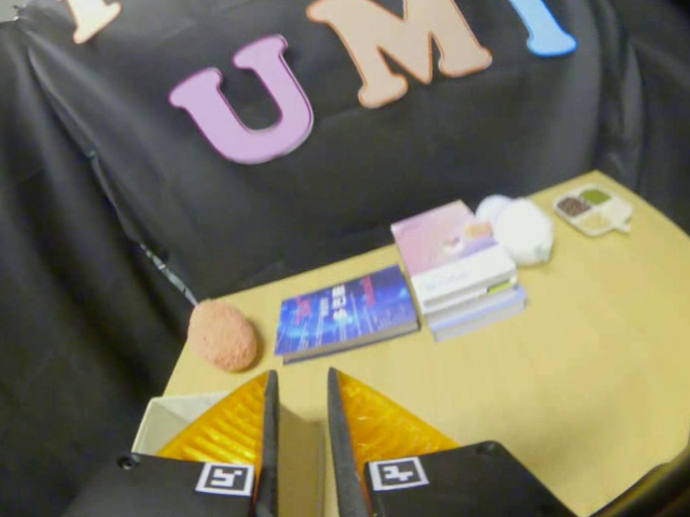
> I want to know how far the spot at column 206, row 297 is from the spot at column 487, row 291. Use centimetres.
82.2
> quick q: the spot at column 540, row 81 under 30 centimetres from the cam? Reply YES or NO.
NO
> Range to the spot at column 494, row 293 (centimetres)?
48.9
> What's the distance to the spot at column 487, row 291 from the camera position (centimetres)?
48.8
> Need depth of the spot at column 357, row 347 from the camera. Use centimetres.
56.7
